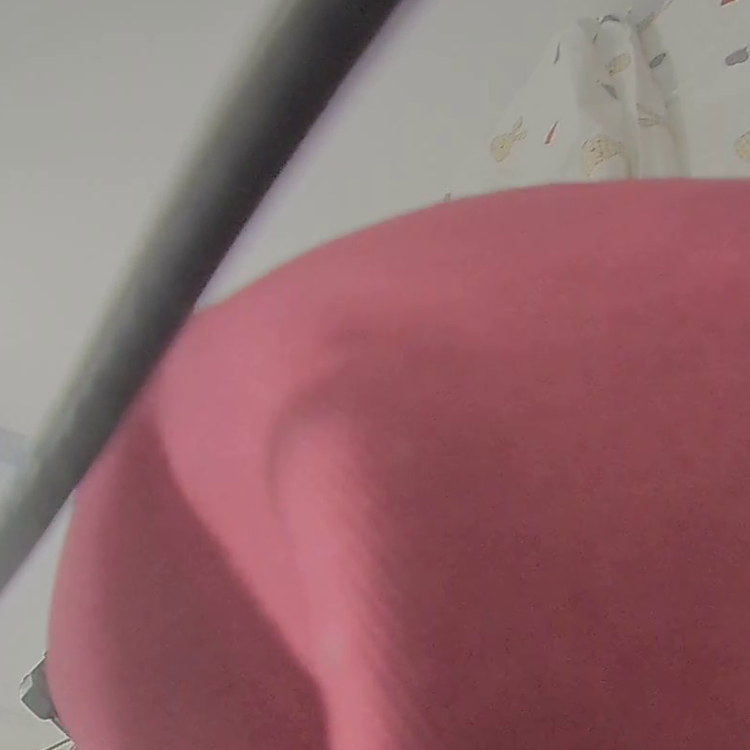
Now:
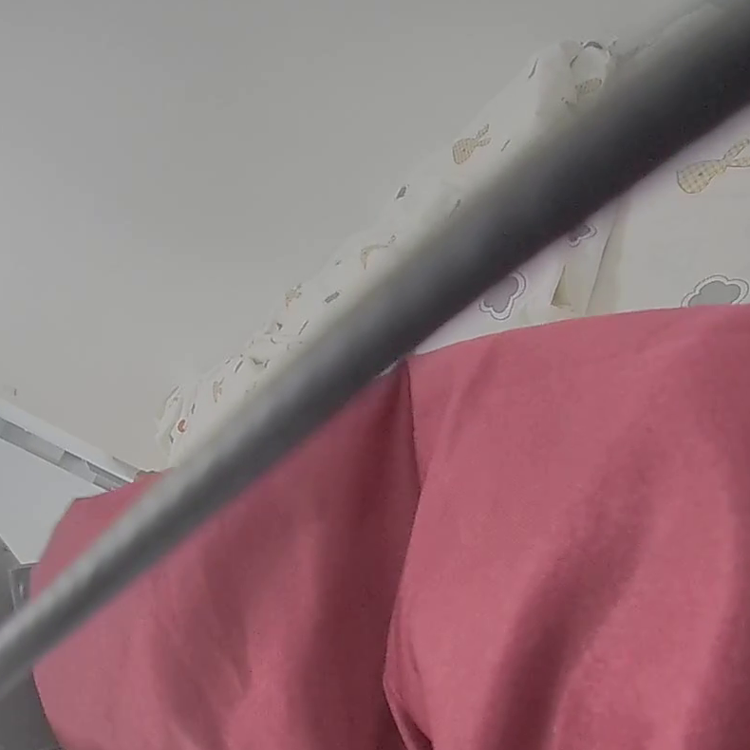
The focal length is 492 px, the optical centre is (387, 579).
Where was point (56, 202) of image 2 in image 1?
[104, 262]
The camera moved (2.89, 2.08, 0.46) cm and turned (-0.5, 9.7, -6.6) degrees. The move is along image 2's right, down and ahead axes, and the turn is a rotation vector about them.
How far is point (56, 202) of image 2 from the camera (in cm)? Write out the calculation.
In image 1: (104, 262)
Lens distortion: too large to triangulate
Estimated depth: about 96.3 cm
